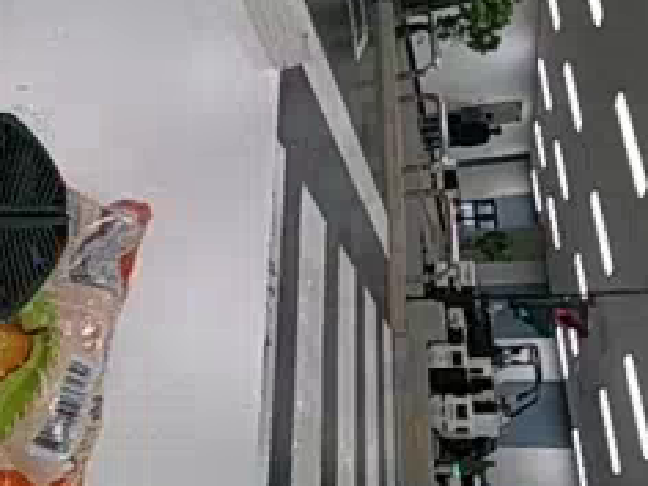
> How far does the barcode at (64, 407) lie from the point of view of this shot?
0.2m
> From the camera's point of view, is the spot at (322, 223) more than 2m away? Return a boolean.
true
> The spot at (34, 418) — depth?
0.2m
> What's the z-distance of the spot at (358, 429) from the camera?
4.6m
